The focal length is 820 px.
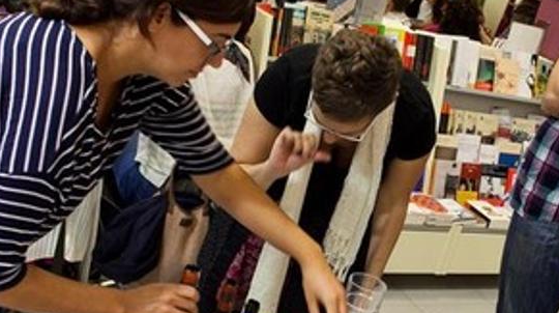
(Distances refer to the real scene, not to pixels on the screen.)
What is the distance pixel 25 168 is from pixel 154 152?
1.89m

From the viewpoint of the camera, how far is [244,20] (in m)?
1.40

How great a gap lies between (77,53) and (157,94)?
0.31 m

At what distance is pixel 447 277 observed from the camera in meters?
4.77

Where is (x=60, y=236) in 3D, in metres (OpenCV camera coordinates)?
(-0.83, 0.31, 3.18)

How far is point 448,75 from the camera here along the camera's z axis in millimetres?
4601

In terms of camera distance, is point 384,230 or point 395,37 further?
point 395,37

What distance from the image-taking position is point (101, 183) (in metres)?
3.27

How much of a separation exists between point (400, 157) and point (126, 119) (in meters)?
1.04

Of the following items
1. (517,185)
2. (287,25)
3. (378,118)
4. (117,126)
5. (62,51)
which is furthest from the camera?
(287,25)

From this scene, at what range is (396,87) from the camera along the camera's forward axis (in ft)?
6.61

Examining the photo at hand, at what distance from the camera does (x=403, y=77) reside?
7.76 feet

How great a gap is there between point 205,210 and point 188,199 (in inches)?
2.8

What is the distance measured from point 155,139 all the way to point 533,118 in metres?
3.69

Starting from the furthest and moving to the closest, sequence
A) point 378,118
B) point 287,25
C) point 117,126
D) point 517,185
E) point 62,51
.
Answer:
point 287,25 > point 517,185 > point 378,118 > point 117,126 > point 62,51

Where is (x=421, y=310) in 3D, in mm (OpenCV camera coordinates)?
(755, 814, 4261)

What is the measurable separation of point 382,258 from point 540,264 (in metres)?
0.65

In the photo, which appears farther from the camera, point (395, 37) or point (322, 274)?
point (395, 37)

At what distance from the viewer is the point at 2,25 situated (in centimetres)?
131

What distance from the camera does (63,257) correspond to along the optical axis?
10.7 feet

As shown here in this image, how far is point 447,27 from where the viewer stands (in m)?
5.77

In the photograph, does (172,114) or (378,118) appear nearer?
(172,114)

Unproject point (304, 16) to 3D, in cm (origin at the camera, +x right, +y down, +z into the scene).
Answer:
(14, -73, 439)
